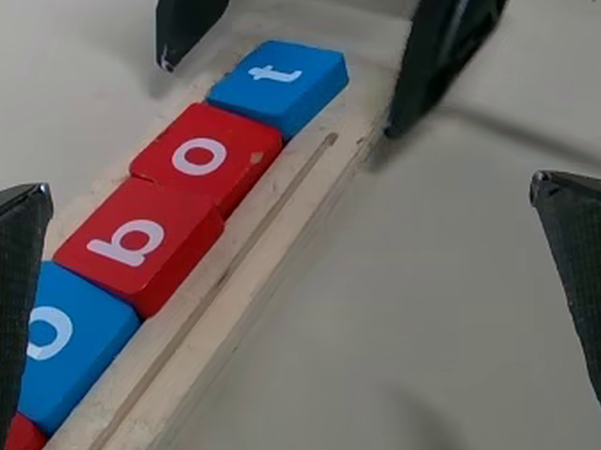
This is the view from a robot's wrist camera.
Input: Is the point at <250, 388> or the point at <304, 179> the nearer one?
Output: The point at <250, 388>
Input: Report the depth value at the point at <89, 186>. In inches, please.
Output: 7.6 inches
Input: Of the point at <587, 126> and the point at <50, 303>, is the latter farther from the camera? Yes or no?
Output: No
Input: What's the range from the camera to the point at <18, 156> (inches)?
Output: 8.1 inches
